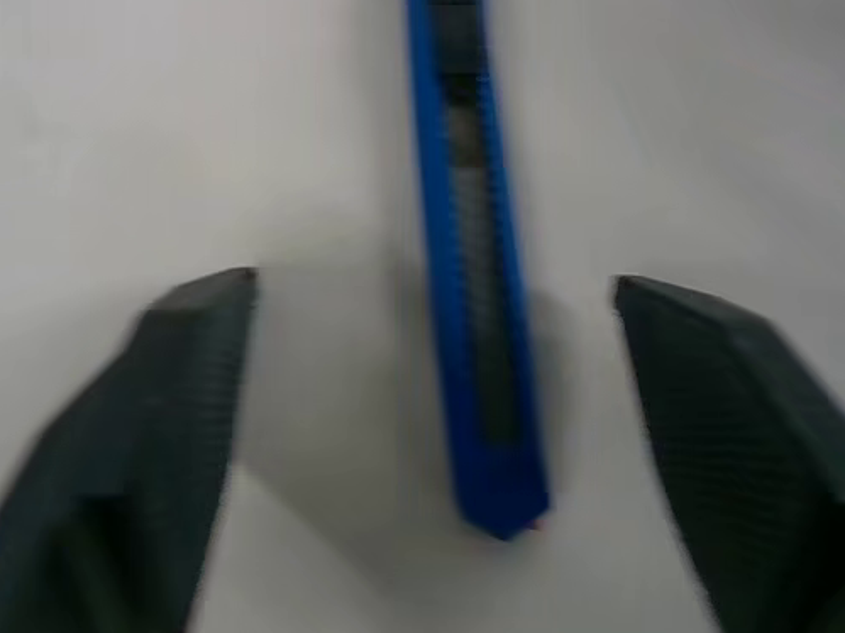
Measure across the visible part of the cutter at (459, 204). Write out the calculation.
Physical span ≈ 1.5 cm
Endpoints: (423, 209), (511, 198)
Span in pixels = sqrt((511 - 423)^2 + (209 - 198)^2) = 89 px
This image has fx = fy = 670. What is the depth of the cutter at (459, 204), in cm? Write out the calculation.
Depth = focal length * physical span / span in pixels = 670 * 1.5 / 89 = 11.3 cm
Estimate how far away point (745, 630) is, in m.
0.07
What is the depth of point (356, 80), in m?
0.13
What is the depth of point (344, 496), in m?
0.10
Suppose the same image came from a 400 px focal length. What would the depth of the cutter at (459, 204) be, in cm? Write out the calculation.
Depth = focal length * physical span / span in pixels = 400 * 1.5 / 89 = 6.7 cm
